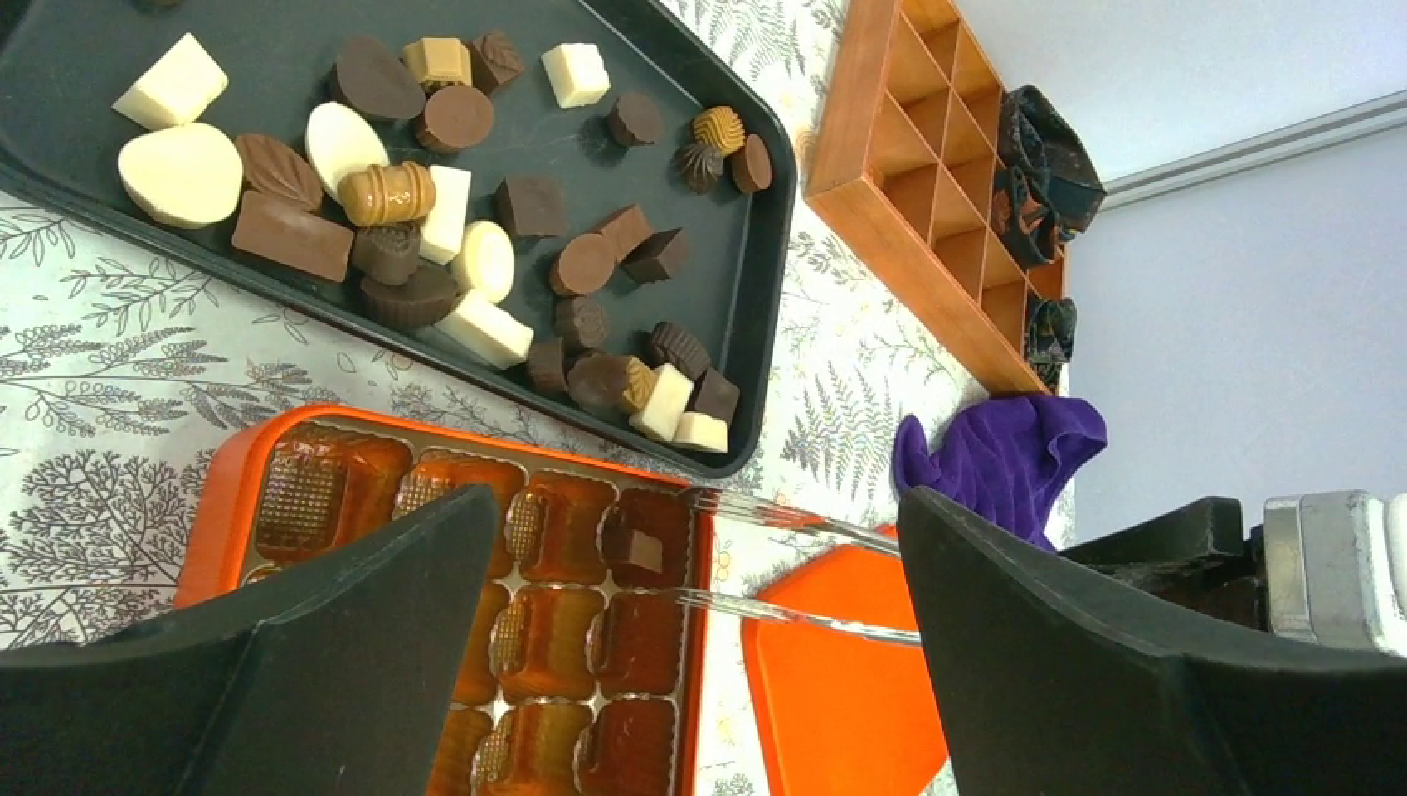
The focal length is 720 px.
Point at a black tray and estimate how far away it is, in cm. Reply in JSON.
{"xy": [80, 45], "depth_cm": 22.5}
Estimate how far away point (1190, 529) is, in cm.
25.2
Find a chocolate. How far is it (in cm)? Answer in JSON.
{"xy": [296, 239], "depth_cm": 24.7}
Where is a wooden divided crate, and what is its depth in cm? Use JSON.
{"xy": [906, 165], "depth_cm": 56.0}
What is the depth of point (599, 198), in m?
0.368
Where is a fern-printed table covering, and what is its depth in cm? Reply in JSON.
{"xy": [153, 357], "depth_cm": 22.9}
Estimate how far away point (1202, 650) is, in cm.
6.4
